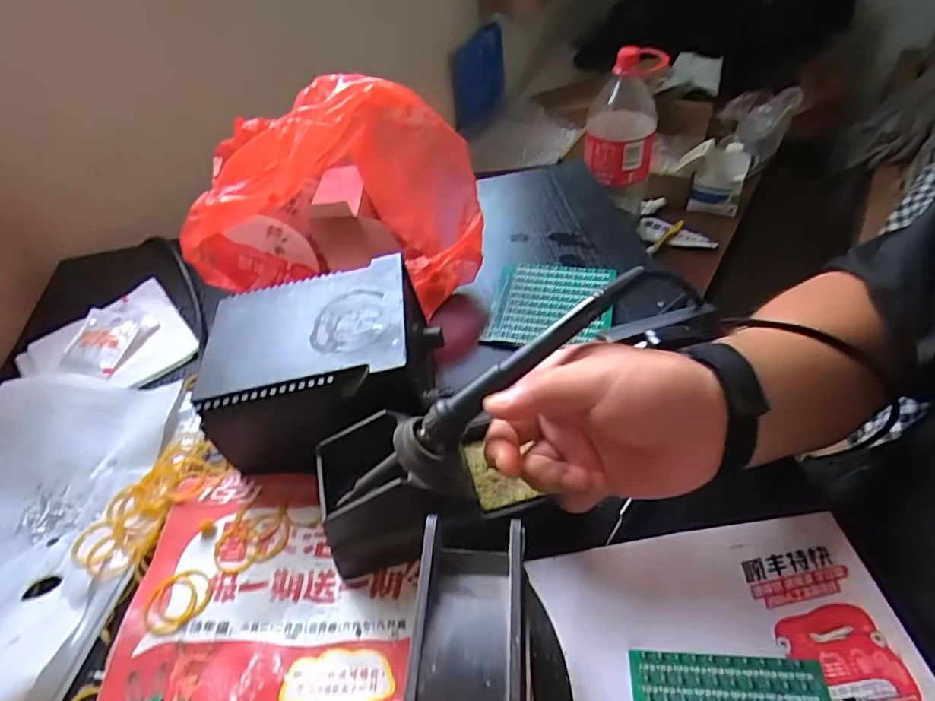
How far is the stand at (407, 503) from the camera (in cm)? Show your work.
Edges: (322, 524), (471, 471)
Actual span ≈ 9.5 cm
Span in the image = √((471 - 322)² + (524 - 471)²) = 158 px
Focal length ≈ 550 px
Distance from the camera = focal length × actual span / span in the image = 550 × 9.5 / 158 = 33.1 cm
